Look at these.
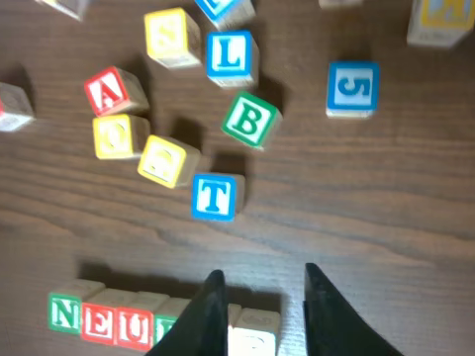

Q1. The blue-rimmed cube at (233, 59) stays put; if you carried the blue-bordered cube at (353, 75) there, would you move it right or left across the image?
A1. Left

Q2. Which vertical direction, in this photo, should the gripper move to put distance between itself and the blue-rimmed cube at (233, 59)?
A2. Down

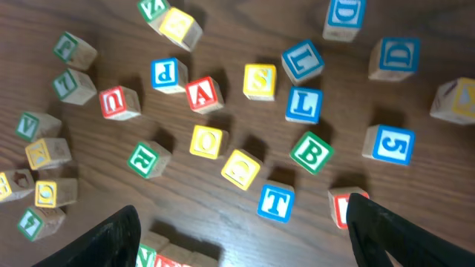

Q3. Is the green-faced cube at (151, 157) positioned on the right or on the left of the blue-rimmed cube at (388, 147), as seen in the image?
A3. Left

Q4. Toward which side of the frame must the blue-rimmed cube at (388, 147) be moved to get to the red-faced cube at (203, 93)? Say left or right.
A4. Left

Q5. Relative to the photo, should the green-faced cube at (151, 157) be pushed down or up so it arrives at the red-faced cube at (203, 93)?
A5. Up

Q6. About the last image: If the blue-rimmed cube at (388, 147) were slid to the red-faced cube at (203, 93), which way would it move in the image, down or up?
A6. Up

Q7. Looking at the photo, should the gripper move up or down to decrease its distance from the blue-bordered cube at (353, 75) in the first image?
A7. Up

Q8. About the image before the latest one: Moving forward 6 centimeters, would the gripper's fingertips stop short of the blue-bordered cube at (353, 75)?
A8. Yes

